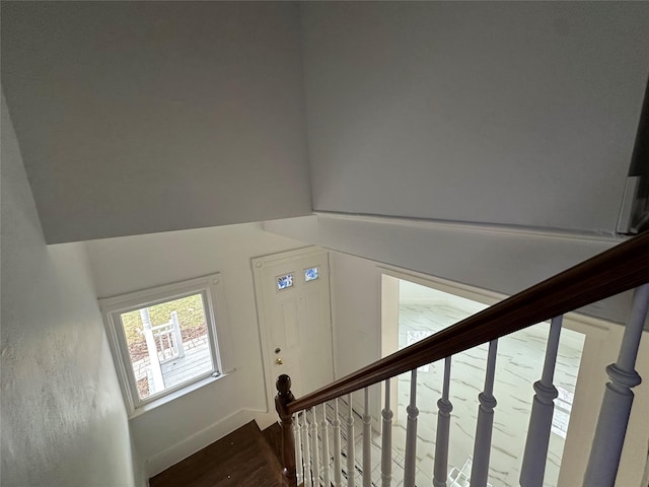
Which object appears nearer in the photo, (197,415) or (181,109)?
(181,109)

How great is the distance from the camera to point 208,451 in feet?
8.70

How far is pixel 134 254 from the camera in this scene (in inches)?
86.4

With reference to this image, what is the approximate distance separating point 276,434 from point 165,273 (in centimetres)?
210

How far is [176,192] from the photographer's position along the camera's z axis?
121 cm

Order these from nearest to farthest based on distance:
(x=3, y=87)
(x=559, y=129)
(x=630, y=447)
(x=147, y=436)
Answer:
(x=559, y=129), (x=3, y=87), (x=630, y=447), (x=147, y=436)

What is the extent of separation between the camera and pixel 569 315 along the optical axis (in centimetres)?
134

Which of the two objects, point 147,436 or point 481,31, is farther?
point 147,436

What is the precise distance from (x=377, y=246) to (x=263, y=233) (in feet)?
5.96

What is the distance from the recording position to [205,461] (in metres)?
2.57

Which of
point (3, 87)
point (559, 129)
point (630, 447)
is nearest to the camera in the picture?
point (559, 129)

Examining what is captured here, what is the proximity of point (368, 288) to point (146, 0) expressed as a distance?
272 centimetres

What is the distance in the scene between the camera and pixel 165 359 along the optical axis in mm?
2564

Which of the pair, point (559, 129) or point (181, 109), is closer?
point (559, 129)

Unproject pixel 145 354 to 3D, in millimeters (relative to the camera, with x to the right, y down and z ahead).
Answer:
(-1616, 1002, 2459)

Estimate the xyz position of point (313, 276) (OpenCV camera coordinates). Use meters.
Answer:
(-0.13, 0.40, 3.33)

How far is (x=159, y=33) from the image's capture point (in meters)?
1.09

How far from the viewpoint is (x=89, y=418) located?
3.74 ft

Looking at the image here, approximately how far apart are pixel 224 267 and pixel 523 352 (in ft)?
16.8

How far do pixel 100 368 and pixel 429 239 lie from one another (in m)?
1.95

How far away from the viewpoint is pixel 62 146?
1.00 m

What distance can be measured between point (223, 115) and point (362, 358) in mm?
2976

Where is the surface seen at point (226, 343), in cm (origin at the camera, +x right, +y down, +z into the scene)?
(-98, 100, 273)
